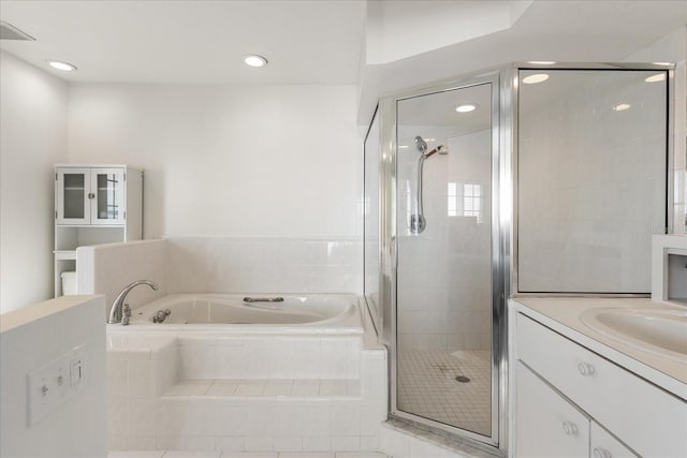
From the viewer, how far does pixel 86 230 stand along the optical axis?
302cm

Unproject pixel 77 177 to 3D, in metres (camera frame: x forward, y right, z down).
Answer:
(2.79, -2.17, -0.42)

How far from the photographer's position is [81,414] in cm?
78

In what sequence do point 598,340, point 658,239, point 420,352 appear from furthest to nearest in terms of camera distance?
point 420,352, point 658,239, point 598,340

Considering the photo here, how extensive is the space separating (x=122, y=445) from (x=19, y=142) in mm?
2339

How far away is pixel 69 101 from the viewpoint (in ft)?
10.0

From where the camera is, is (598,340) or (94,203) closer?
(598,340)

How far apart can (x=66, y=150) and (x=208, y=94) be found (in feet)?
4.43

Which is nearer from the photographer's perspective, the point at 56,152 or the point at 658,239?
the point at 658,239

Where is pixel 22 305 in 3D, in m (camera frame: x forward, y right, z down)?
(2.61, -2.45, 0.58)

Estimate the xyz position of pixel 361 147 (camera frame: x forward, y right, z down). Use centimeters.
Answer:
(307, 16, -73)

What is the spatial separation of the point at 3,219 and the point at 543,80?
11.7 ft

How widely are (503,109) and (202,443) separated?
2269 millimetres

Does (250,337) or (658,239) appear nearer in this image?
(658,239)

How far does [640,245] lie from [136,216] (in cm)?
345

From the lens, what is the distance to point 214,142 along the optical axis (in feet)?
10.1

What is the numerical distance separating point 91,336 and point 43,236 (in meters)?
2.69

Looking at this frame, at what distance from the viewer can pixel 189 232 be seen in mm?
3076

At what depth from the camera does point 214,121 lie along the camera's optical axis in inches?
121

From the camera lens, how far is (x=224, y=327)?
209 centimetres

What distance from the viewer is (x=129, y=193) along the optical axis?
2.84m

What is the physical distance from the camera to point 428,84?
182 cm

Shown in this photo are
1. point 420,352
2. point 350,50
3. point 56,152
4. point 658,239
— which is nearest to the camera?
point 658,239
